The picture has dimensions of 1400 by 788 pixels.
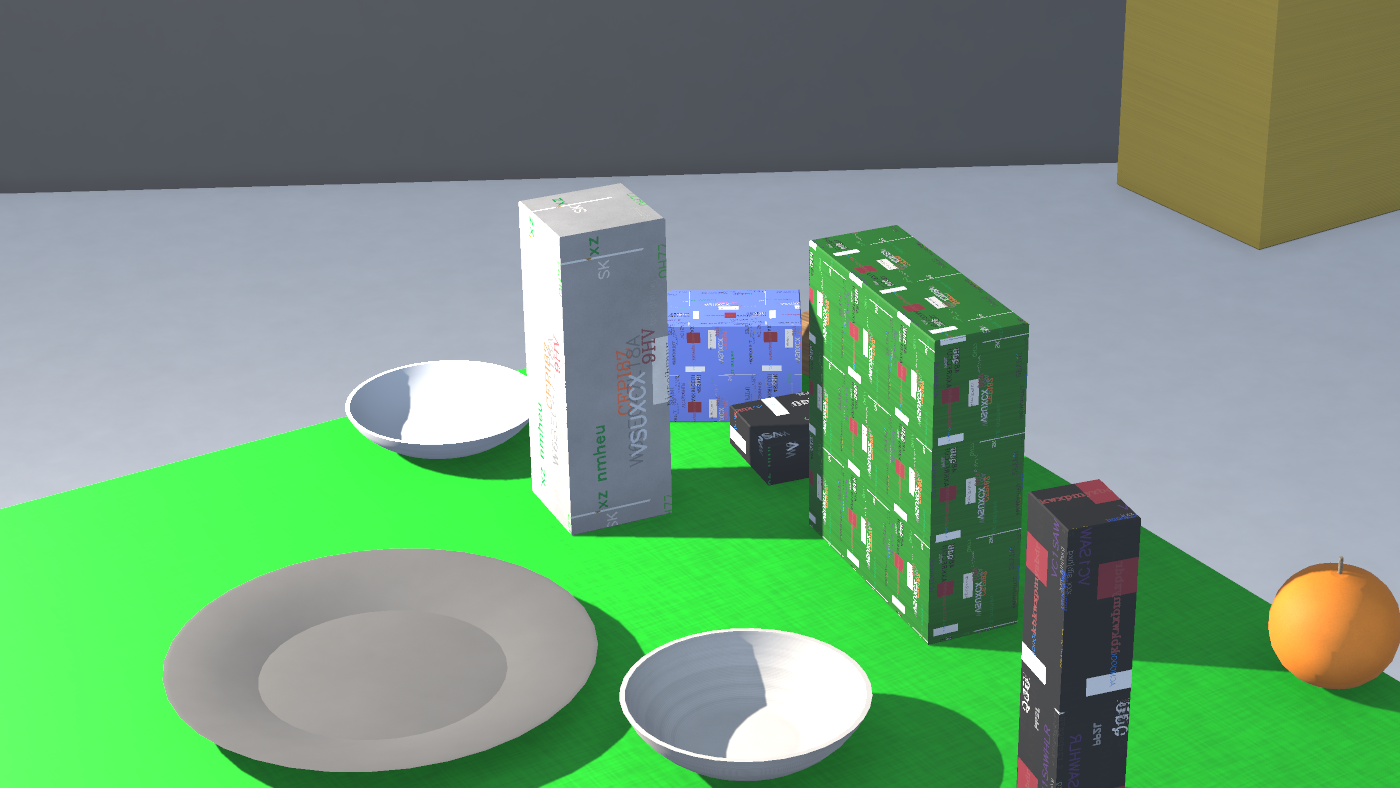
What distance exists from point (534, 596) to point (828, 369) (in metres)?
0.227

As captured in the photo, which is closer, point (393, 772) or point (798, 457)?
point (393, 772)

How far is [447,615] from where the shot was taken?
64.55 inches

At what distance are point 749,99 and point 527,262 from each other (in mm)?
3075

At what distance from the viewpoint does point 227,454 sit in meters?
1.849

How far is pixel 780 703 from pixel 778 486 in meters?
0.277

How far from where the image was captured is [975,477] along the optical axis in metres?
1.571

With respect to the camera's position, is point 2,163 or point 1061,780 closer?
point 1061,780

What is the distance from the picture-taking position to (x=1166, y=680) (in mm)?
1567

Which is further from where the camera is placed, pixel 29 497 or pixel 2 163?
pixel 2 163

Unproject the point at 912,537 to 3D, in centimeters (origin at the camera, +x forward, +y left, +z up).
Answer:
(159.8, -12.5, -8.4)

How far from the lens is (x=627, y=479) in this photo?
1.737 metres

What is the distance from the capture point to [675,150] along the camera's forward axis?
478.5 cm

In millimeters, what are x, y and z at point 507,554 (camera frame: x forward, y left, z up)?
(1716, 121, -101)

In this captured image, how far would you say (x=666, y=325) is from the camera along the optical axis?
170.4cm

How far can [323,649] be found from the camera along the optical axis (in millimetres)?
1606

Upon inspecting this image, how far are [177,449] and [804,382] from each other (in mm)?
2085
